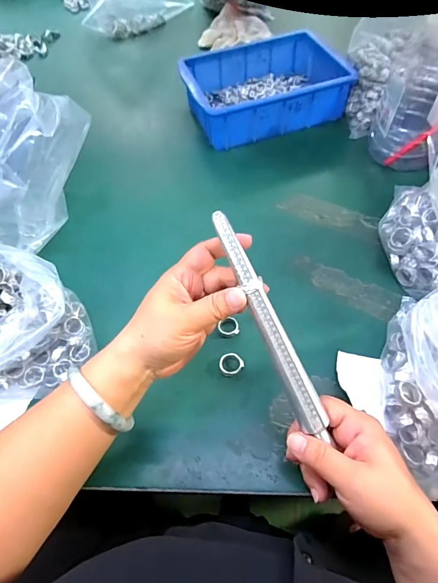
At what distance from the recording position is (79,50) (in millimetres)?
801

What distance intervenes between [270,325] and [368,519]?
14.8 centimetres

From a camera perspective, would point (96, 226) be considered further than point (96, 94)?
No

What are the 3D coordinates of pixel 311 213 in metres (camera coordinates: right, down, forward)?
(0.123, -0.104, 0.496)

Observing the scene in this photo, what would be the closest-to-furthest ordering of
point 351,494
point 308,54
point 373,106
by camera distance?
point 351,494
point 373,106
point 308,54

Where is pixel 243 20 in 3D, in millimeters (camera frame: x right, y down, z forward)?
(52, -569, 779)

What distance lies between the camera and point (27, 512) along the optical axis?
25.5 centimetres

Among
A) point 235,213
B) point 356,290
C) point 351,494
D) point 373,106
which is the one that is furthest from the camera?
point 373,106

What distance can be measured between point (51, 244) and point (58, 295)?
136 millimetres

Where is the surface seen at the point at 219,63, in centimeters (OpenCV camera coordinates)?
(0.1, -38.6, 62.8)

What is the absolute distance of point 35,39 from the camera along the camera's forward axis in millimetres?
807

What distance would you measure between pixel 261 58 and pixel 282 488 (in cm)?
65.4

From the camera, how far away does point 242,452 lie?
338 mm

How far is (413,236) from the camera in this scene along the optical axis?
404mm

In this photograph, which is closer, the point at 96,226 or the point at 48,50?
the point at 96,226

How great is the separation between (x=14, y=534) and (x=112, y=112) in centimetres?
63.3

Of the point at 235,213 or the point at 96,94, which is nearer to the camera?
the point at 235,213

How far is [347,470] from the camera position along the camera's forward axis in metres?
0.263

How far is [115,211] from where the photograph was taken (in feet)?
1.738

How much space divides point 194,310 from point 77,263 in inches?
10.44

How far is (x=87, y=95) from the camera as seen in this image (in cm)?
68.6

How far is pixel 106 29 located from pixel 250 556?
96.9 cm

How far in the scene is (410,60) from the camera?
0.534 m
